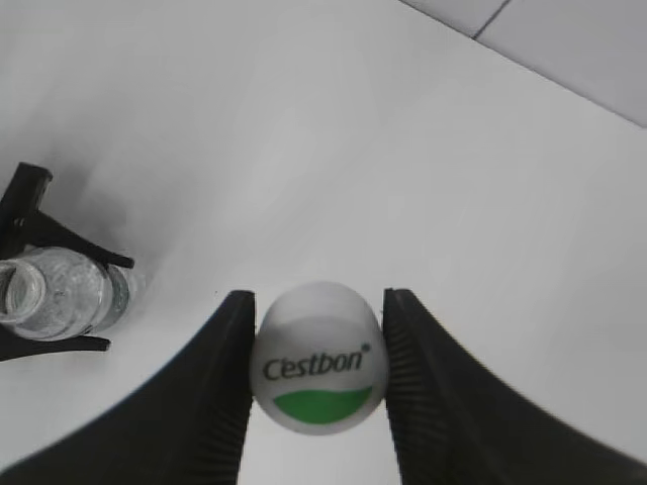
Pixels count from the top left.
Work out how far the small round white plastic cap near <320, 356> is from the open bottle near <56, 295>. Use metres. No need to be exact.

0.25m

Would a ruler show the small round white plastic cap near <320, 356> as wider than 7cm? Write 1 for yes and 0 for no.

0

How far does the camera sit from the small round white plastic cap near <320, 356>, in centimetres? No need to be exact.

10cm

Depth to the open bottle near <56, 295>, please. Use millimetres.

295mm

